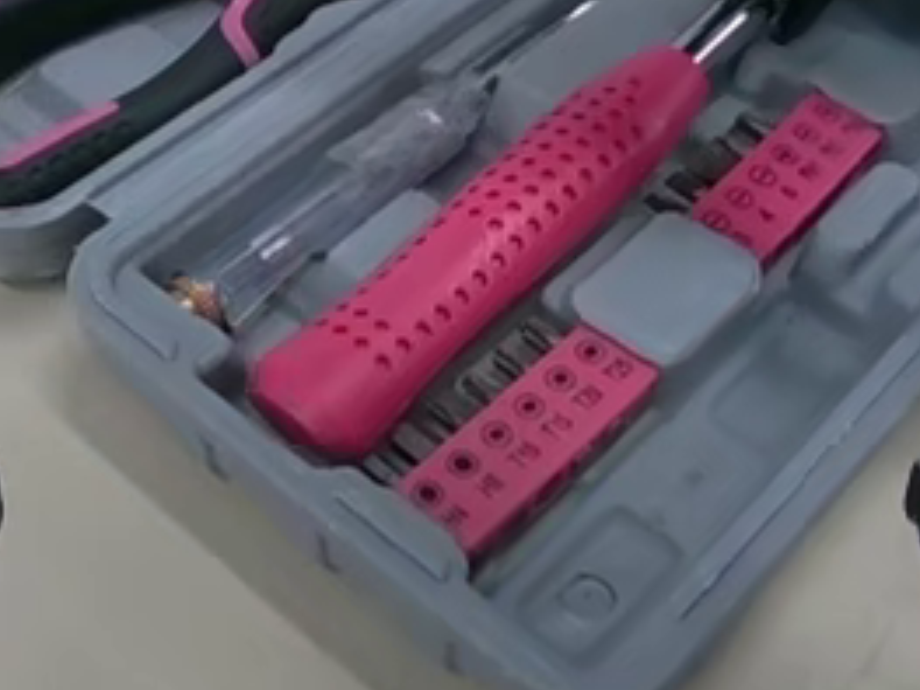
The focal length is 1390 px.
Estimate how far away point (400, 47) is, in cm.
26.4
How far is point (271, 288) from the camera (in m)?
0.24
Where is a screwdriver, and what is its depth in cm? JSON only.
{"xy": [337, 387], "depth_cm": 21.7}
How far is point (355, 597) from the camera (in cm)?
21.0
